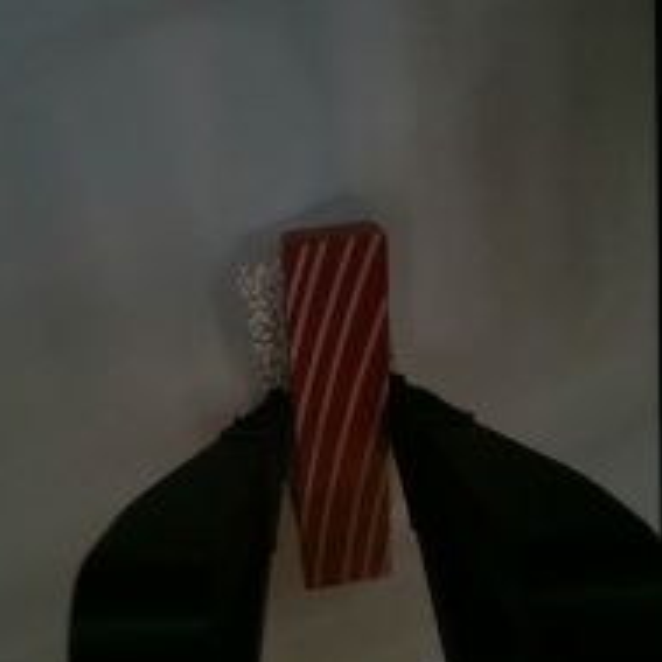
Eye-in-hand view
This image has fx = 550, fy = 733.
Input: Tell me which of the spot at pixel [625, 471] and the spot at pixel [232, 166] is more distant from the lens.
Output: the spot at pixel [625, 471]
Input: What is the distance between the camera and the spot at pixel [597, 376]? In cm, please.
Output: about 18 centimetres
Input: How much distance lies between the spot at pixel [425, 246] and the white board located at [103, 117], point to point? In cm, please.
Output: about 9 centimetres
